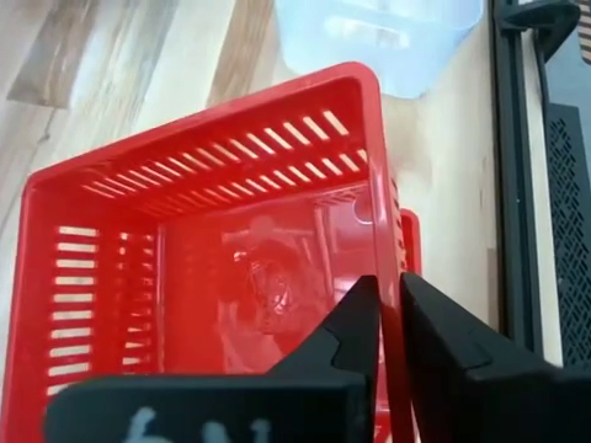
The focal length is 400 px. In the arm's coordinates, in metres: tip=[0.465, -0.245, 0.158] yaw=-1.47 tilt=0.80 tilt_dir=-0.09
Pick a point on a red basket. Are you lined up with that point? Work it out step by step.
Red basket: at (203, 231)
Where the gripper would land if it went straight down: (387, 294)
Error right in the image ≈ -0.065 m
Error up in the image ≈ 0.049 m
Image right, in the arm's axes = (cos(yaw), sin(yaw)) = (cos(-1.47), sin(-1.47)) = (0.101, -0.995)
Image up, in the arm's axes = (-sin(yaw), cos(yaw)) = (0.995, 0.101)
Move = error right × image right + error up × image up = -0.065 × (0.101, -0.995) + 0.049 × (0.995, 0.101) = (0.042, 0.070) m
Target = tip + move = (0.465, -0.245) + (0.042, 0.070) = (0.507, -0.175) m
Length of the move = √(0.042² + 0.070²) = 0.082 m
Lined up (within 0.02 m)? 0.082 ≥ 0.02, so no
